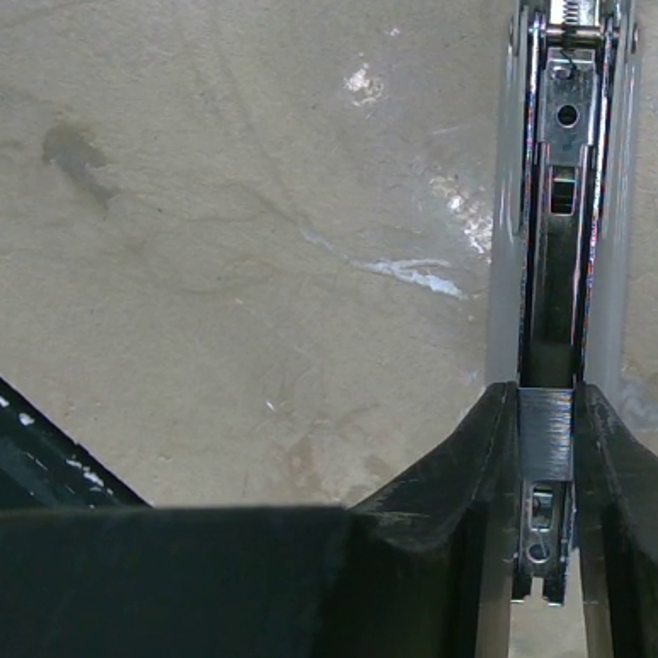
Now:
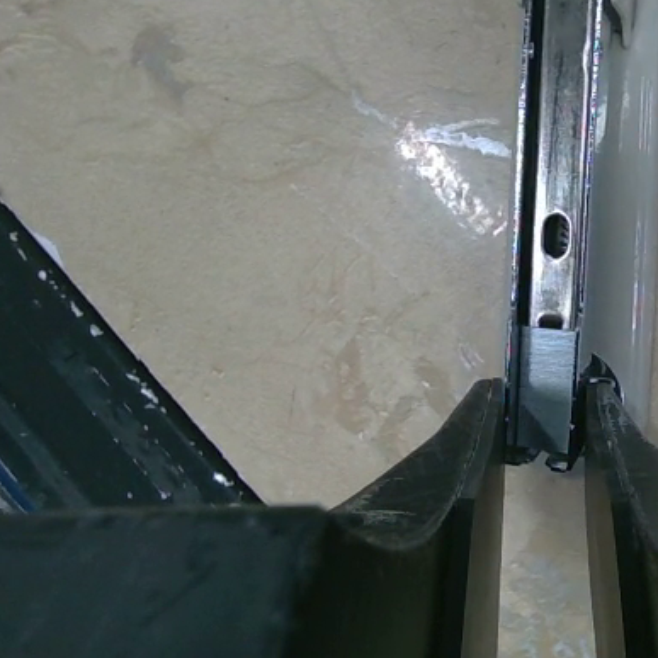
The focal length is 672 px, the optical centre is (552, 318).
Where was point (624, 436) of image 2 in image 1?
on the gripper
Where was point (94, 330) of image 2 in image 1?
[24, 419]
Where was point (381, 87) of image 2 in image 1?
[330, 219]
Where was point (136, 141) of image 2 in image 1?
[56, 240]
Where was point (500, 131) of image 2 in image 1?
[450, 272]
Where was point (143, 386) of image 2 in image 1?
[86, 471]
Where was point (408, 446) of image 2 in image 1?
hidden
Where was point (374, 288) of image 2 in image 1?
[325, 396]
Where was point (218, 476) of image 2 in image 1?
hidden
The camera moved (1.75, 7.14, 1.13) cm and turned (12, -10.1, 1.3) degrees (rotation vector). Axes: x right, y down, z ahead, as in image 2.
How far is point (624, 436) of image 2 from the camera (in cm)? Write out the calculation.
Same point in image 1: it moves with the camera, so can't triangulate
Estimated depth ≈ 10.8 cm
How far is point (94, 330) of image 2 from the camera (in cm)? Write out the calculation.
Same point in image 1: (24, 419)
Lens distortion: too large to triangulate
Estimated depth ≈ 19.7 cm
